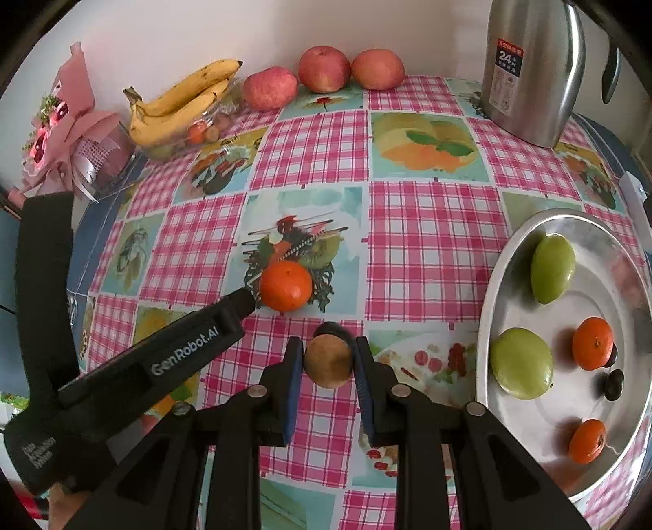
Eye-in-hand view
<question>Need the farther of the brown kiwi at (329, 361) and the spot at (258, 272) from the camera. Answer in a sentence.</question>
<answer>The spot at (258, 272) is further away.</answer>
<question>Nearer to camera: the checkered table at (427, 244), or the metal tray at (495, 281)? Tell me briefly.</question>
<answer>The metal tray, by the look of it.</answer>
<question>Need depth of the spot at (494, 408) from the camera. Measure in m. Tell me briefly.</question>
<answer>Depth: 0.118m.</answer>
